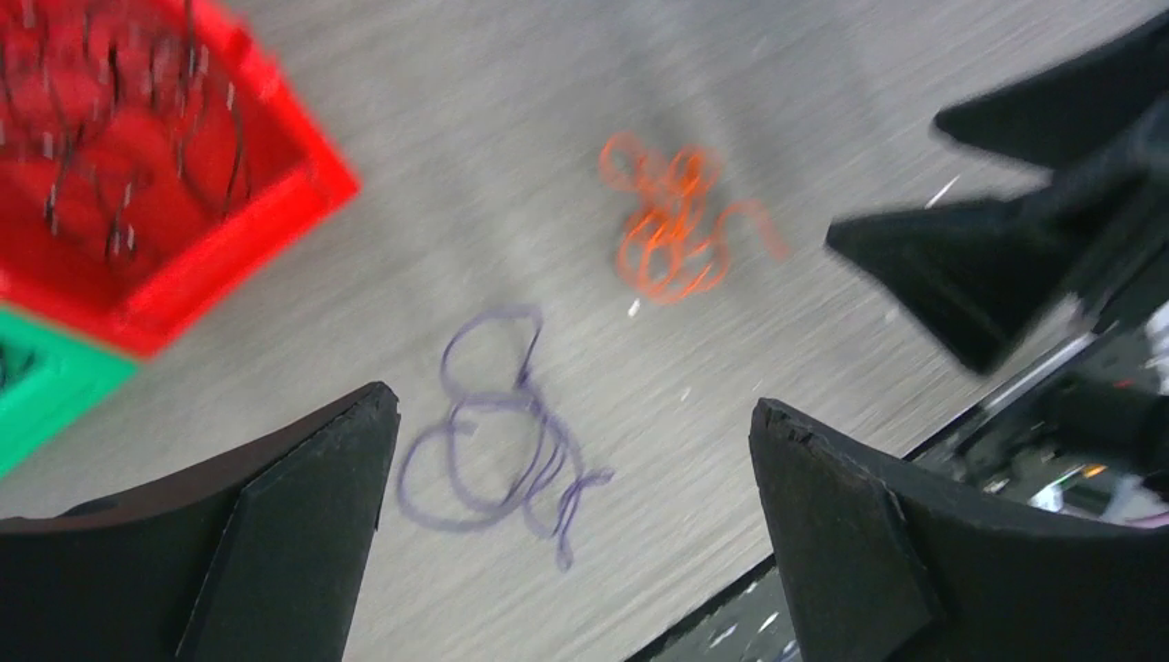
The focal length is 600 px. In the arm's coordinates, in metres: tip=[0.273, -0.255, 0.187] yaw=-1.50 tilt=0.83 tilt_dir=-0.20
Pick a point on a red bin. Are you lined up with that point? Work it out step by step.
Red bin: pixel (297, 186)
Where the gripper would land if it went straight down: (484, 340)
Offset right in the picture ~ -0.082 m
Offset up in the picture ~ 0.071 m
Picture right, in the arm's axes = (cos(yaw), sin(yaw)) = (cos(-1.50), sin(-1.50)) = (0.071, -0.997)
Picture up, in the arm's axes = (-sin(yaw), cos(yaw)) = (0.997, 0.071)
Move = offset right * picture right + offset up * picture up = -0.082 * (0.071, -0.997) + 0.071 * (0.997, 0.071) = (0.065, 0.087) m
Goal = tip + move = (0.273, -0.255) + (0.065, 0.087) = (0.338, -0.168) m
Distance to move = sqrt(0.065**2 + 0.087**2) = 0.109 m
Lined up (within 0.02 m)? 0.109 >= 0.02, so no
